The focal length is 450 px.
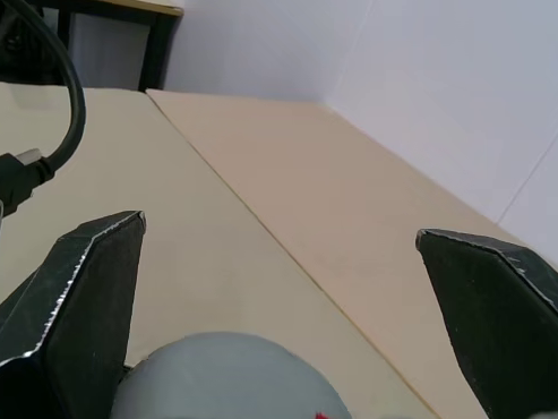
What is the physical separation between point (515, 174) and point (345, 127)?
31.4 cm

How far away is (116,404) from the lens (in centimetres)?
9.1

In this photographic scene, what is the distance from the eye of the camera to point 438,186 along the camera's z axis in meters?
0.777

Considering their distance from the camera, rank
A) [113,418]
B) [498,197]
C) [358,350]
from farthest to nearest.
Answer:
1. [498,197]
2. [358,350]
3. [113,418]

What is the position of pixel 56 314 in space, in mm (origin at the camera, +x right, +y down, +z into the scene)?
(-31, 14, 60)

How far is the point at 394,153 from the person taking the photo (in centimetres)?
85.1

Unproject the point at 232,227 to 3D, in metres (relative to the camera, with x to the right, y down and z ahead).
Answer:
(-0.048, 0.017, 0.457)

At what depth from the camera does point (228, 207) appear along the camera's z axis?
1.587ft

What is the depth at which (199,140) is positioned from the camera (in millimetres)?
599

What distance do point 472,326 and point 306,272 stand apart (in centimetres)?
35.2

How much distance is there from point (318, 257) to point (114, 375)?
0.388 metres

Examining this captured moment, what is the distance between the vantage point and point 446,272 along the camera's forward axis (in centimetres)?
9.4

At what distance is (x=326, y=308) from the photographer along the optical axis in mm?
399

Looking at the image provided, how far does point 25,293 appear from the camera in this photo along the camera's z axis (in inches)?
2.46

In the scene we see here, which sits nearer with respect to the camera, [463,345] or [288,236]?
[463,345]

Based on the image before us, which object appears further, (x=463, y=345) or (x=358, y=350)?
(x=358, y=350)

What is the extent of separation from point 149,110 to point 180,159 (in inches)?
5.51
